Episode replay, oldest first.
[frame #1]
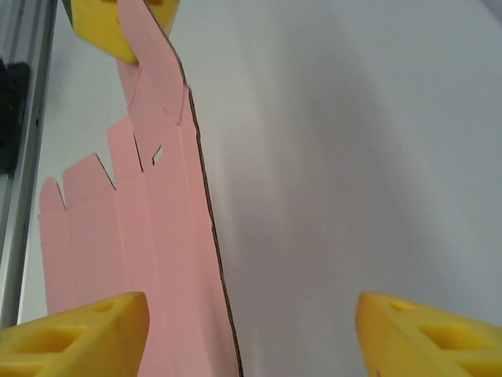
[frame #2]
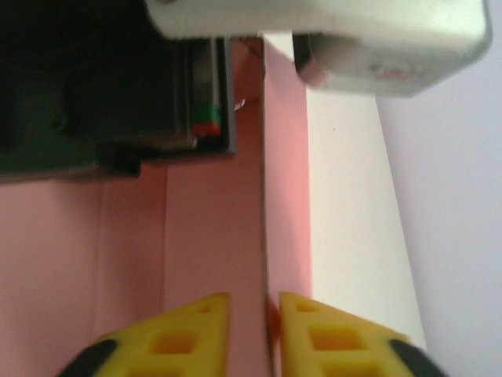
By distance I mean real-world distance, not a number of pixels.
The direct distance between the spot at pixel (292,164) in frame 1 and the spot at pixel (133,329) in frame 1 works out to 30.8 centimetres.
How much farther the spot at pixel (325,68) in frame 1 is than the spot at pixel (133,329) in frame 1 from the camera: 35.6 centimetres.
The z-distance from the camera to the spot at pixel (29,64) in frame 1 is 47.2 centimetres.
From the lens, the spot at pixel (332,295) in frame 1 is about 30.5 centimetres away.
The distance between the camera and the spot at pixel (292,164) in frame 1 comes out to 37.2 centimetres.
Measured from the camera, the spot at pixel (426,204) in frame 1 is 33.9 centimetres away.
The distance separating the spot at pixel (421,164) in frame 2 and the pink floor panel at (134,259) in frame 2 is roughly 49.7 centimetres.
